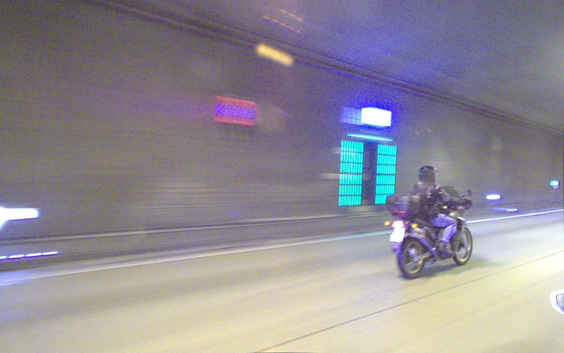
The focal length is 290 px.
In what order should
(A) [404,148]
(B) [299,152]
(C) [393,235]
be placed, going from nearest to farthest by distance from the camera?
(C) [393,235], (B) [299,152], (A) [404,148]

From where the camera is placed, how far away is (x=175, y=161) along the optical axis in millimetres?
6892

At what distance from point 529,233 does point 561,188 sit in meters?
21.4

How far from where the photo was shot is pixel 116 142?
20.4 feet

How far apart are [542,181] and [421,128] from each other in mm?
15368

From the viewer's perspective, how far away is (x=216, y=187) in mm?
7408

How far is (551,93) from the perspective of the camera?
13013 millimetres

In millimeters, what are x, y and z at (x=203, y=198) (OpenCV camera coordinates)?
(-2024, 470, 7245)

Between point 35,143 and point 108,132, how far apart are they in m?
1.22

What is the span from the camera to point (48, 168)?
222 inches

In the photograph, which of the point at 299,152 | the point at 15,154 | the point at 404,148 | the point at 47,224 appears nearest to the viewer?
the point at 15,154

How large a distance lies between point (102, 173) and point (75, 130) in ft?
3.16

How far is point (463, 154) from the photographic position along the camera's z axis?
14.0m

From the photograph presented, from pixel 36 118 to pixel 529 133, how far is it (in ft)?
79.3

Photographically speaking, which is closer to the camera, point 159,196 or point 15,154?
point 15,154

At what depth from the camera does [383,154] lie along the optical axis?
10.9m

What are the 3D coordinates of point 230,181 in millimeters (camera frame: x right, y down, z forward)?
(-1424, 67, 7620)

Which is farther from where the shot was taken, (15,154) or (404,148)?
(404,148)

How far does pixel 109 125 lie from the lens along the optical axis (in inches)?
240

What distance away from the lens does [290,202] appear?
28.4ft

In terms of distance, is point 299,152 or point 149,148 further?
point 299,152

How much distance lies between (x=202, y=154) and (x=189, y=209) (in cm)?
132

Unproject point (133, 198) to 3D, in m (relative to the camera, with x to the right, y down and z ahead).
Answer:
(-3.34, 0.43, 6.44)
